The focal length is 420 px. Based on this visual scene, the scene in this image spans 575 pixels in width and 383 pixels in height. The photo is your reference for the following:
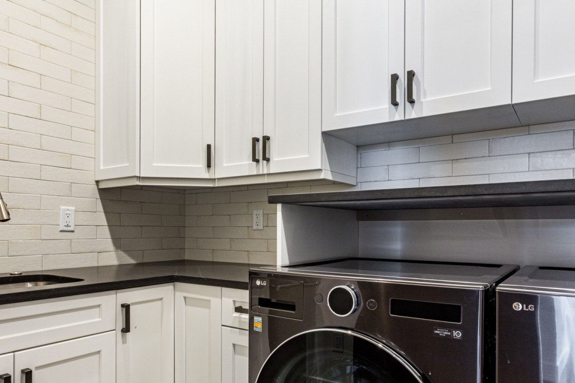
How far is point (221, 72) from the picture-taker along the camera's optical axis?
2127mm

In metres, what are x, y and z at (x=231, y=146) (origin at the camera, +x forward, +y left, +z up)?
(2.06, 0.27, 0.21)

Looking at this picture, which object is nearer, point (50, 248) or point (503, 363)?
point (503, 363)

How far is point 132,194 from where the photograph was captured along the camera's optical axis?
2.41 metres

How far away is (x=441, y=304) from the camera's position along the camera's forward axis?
99 cm

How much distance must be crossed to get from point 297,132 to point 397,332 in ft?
3.43

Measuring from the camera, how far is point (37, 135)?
204 cm

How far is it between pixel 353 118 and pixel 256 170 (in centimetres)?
53

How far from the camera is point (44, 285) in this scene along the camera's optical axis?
1797mm

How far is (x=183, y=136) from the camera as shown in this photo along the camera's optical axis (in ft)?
6.94

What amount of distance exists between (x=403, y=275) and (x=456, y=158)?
80cm

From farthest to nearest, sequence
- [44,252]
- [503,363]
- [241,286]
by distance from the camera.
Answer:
[44,252], [241,286], [503,363]

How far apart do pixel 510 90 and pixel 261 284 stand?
1009mm

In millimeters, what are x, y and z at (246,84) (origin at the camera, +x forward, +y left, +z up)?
(2031, 193, 495)

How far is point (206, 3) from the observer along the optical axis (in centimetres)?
217

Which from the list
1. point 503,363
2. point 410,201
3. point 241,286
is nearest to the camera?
point 503,363

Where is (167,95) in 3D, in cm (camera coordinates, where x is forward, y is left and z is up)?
(212, 59, 46)

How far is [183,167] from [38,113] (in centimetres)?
72

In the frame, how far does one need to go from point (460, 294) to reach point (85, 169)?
77.2 inches

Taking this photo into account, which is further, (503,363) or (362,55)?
(362,55)

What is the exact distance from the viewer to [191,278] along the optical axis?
1784 millimetres

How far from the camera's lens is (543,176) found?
1.56 meters
